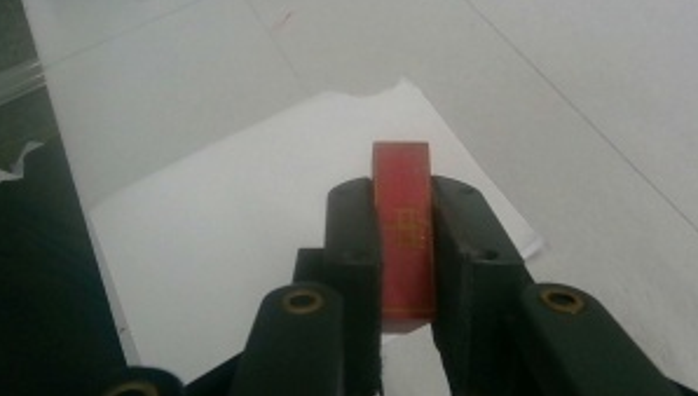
The direct distance between the red block at (404, 228) and the point at (90, 73) works out to 214 mm.
The distance between the lens and the point at (132, 275) is 193 mm.
The z-distance from the camera to the red block at (404, 228) is 94 mm.
The photo places the point at (71, 216) at a depth of 287 mm.
Between the point at (560, 144) and the point at (483, 347), the distance is 148 mm.
